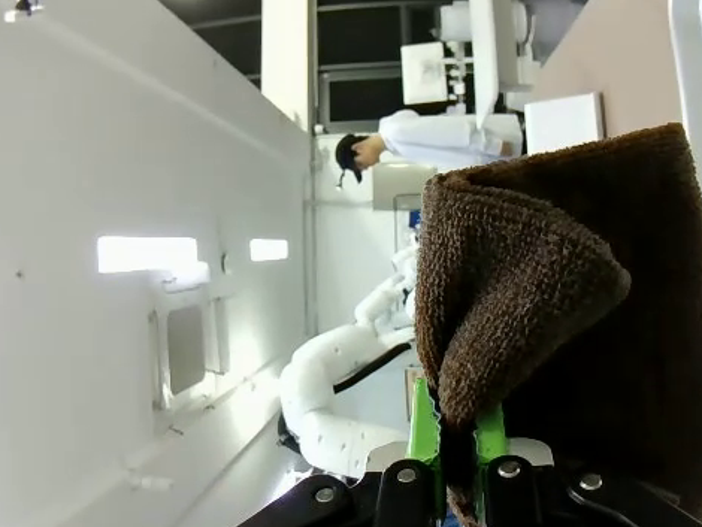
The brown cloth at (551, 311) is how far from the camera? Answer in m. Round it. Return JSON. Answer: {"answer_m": 0.1}
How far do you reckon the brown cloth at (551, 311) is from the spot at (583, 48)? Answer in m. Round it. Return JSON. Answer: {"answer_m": 0.7}
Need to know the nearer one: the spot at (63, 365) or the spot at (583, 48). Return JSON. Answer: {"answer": "spot at (583, 48)"}
